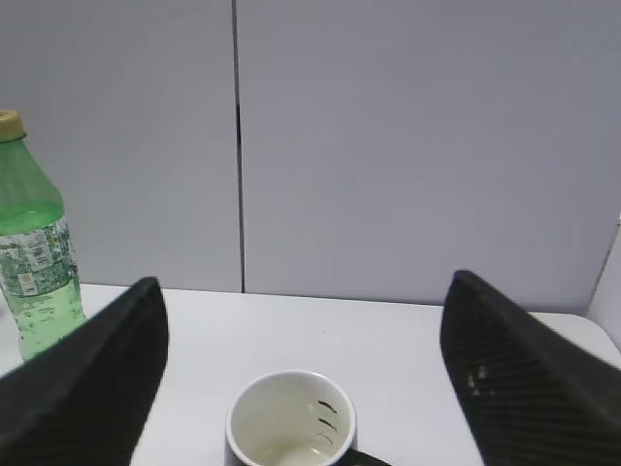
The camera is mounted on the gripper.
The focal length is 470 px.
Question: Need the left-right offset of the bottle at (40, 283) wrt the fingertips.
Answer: Looks like 20.2 centimeters left.

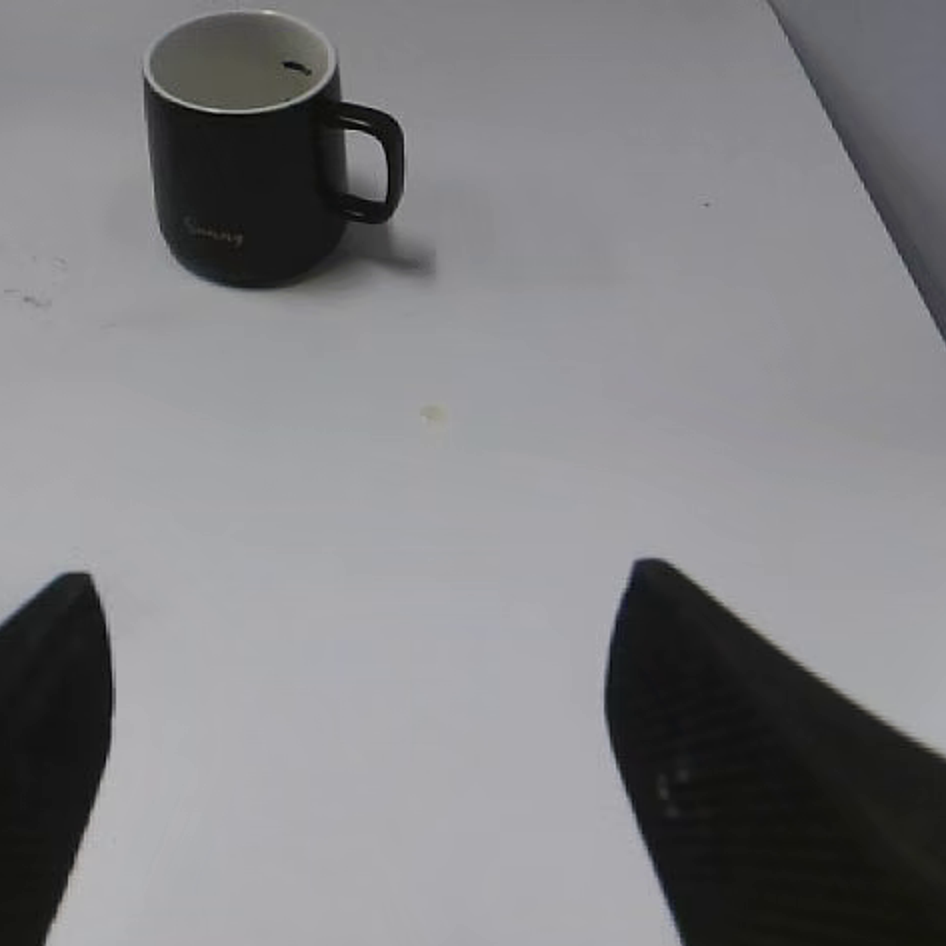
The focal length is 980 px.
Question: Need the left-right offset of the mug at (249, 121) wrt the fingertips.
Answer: Looks like 4.0 centimeters left.

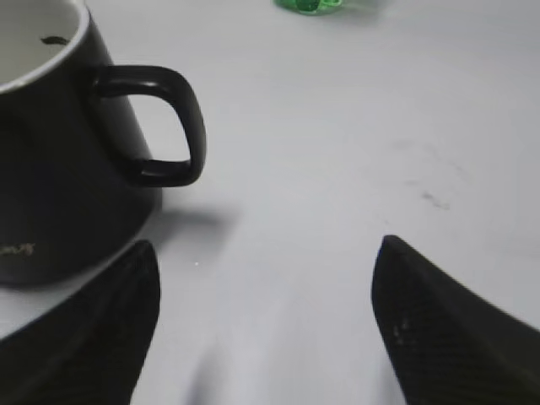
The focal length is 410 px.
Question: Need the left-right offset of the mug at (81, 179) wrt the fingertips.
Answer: Looks like 6.4 centimeters left.

